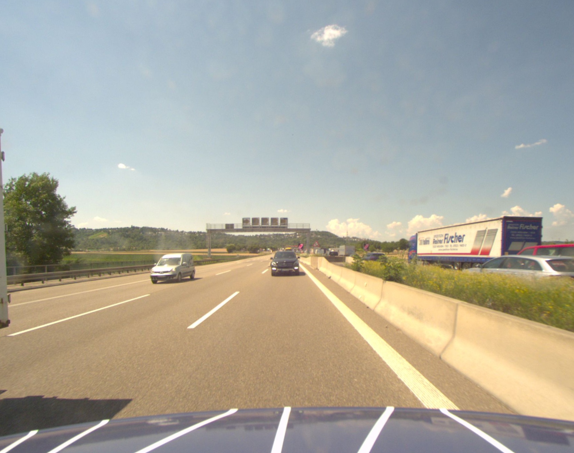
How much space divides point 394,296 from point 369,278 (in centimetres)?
363

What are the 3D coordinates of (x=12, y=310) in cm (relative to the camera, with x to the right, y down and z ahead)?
(-317, 97, 343)

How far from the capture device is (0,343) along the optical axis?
10.7 ft

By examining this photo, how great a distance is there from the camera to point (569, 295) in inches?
163

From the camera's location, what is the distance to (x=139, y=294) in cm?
1323

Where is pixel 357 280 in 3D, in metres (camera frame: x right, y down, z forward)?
(2.51, 1.94, 10.66)

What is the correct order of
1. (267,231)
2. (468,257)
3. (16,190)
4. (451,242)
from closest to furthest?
(16,190) → (468,257) → (451,242) → (267,231)

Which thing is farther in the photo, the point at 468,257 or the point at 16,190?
the point at 468,257

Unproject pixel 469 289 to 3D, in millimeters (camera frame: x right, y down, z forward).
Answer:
(3238, 1129, 5286)

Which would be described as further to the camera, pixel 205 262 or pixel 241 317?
pixel 205 262

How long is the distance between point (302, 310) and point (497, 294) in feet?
16.8

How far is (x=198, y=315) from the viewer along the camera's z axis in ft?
27.0

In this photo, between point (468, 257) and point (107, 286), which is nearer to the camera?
point (107, 286)

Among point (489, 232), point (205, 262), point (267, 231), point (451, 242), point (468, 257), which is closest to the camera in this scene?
point (489, 232)

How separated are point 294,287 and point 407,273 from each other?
621cm

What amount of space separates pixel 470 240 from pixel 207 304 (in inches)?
869

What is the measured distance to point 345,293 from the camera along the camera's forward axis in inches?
458

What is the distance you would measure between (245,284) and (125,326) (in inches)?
358

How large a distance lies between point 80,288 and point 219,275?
893 centimetres

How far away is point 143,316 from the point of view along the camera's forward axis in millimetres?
8361

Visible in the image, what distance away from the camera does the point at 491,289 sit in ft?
16.3

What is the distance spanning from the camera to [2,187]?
3.49 meters

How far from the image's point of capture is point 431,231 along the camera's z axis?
3064cm
